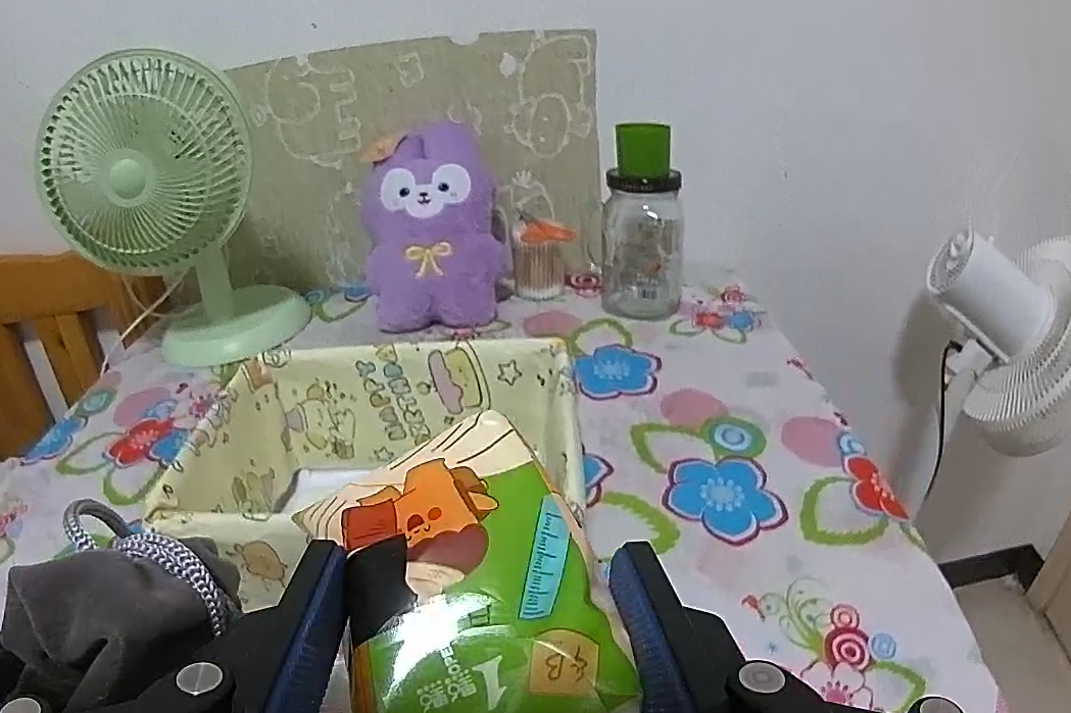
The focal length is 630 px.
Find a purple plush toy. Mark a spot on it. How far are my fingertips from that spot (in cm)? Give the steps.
Where the fingertips would meet: pixel (484, 570), depth ≈ 12.9 cm
Purple plush toy: pixel (435, 261), depth ≈ 58.7 cm
Forward = object depth − fingertip depth = 58.7 − 12.9 = 45.8 cm
Right of the fingertips ≈ -4.3 cm
Down from the fingertips ≈ -16.5 cm
Straight-line distance = √(forward² + right² + down²) = √(45.8² + (-4.3)² + (-16.5)²) = 48.9 cm
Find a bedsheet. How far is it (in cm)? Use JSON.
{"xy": [719, 455], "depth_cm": 41.1}
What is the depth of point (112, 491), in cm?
42.7
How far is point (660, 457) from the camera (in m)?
0.41
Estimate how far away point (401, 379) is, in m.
0.38
